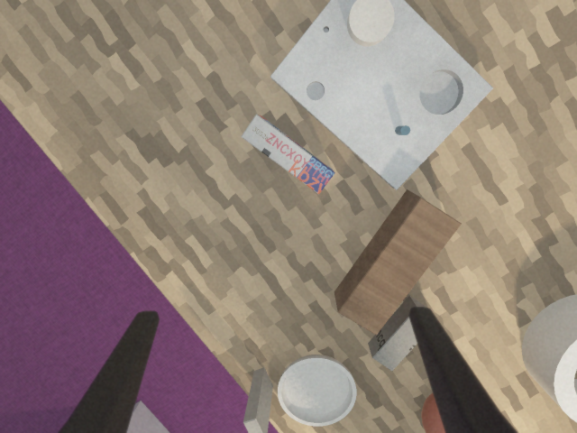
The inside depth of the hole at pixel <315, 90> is 7 mm.
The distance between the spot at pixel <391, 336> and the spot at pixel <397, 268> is 75 mm.
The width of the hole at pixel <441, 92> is 34 mm.
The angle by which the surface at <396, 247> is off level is 0°.
